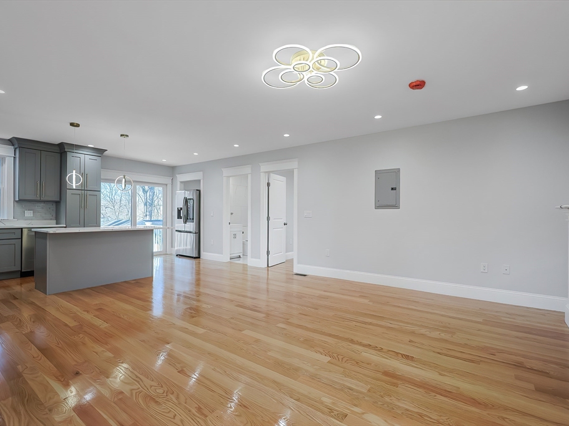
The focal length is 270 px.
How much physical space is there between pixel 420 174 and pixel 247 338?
355 cm

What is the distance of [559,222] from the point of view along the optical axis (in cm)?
336

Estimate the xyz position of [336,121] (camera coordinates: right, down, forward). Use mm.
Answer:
(797, -1407, 4178)

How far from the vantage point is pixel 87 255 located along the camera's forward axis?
443 cm

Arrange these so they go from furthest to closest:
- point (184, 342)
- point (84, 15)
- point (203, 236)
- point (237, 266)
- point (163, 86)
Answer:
1. point (203, 236)
2. point (237, 266)
3. point (163, 86)
4. point (184, 342)
5. point (84, 15)

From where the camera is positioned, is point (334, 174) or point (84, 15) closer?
point (84, 15)

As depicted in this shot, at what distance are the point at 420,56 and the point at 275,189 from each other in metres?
4.30

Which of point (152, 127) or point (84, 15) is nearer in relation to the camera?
point (84, 15)

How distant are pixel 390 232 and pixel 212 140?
367cm

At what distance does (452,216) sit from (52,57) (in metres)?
5.09

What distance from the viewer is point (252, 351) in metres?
2.35

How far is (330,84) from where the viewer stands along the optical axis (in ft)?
8.97

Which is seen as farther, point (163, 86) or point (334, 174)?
point (334, 174)

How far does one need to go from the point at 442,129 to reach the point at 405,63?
2.01 metres

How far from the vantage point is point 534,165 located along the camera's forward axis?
11.5 feet

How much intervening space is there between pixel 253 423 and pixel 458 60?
129 inches

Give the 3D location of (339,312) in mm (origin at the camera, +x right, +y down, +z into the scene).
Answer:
(674, 1216, 3330)

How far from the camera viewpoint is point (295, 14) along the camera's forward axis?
194 centimetres

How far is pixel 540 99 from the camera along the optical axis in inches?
130

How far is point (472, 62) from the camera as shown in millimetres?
2515

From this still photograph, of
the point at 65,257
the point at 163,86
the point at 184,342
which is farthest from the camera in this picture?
the point at 65,257

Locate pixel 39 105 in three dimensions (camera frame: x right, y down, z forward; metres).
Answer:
(-3.26, -1.43, 3.65)

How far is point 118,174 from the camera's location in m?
7.03
